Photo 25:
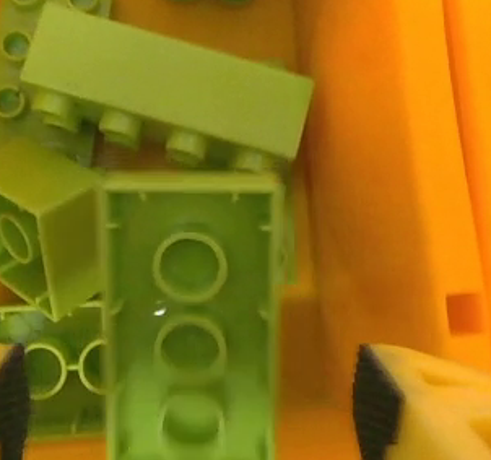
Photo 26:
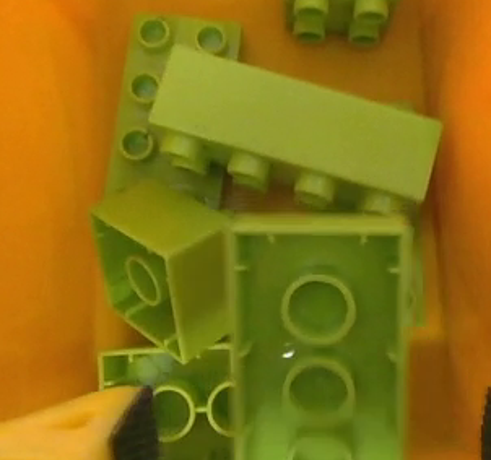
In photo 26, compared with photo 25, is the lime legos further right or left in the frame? Right.
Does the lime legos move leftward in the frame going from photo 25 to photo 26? No.
